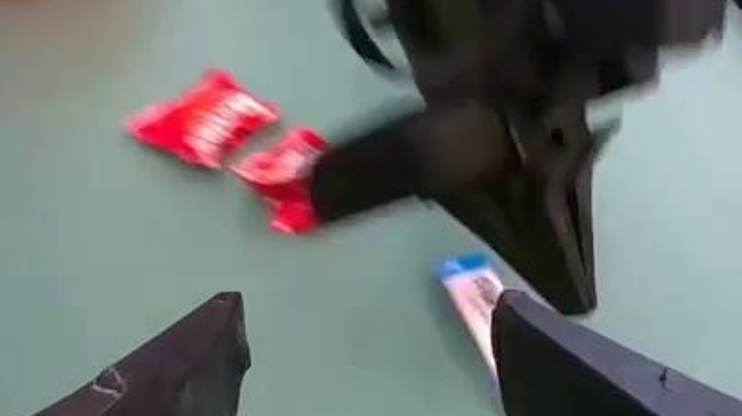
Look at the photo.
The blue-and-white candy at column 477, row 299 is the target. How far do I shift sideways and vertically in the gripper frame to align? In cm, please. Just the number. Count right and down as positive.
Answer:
7.4, 10.1
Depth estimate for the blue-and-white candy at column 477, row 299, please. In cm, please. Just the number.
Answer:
33.6
